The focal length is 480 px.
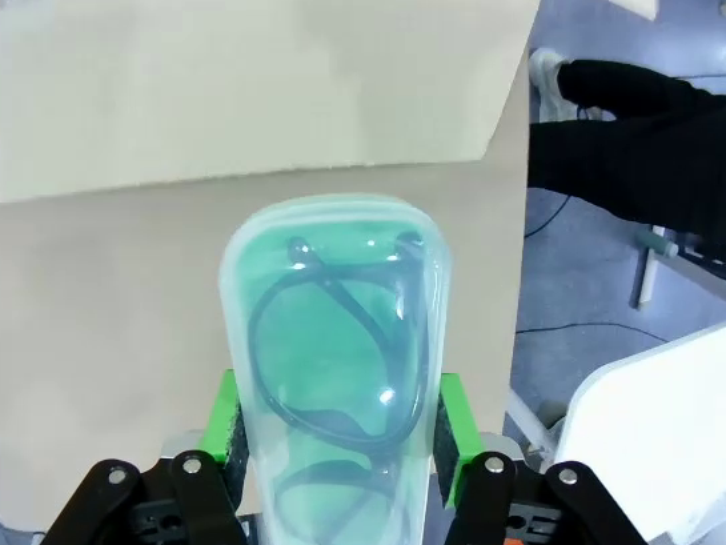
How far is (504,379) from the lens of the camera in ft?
1.54

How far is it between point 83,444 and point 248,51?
379 mm

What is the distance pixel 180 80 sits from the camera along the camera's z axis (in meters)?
0.23

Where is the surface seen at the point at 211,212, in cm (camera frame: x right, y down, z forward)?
(-10.9, -4.3, 33.3)

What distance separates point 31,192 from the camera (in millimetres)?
254

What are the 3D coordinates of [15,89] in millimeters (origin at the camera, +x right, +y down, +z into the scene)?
(-186, -99, 197)

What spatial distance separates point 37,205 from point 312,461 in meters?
0.29

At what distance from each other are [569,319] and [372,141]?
58.51 inches

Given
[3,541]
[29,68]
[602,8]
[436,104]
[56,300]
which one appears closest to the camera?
[29,68]

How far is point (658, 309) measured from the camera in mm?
1670

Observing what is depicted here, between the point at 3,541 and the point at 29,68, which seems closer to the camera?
the point at 29,68

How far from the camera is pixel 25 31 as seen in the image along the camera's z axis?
17.5 cm

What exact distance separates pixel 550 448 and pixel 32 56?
89.1 cm

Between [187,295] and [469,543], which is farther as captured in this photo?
[187,295]

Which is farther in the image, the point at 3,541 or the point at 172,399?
the point at 3,541

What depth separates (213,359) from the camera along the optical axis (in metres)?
0.38

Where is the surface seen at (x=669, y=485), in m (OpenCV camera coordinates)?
(0.599, 0.413, 0.735)

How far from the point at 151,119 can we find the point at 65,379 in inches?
9.90

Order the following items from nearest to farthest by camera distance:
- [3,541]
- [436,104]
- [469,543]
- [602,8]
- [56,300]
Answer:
[469,543], [436,104], [56,300], [602,8], [3,541]

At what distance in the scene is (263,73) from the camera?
23.8 centimetres

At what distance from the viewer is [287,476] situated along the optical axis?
0.14 metres

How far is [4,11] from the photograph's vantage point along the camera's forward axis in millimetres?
162

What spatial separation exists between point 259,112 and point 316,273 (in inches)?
6.76
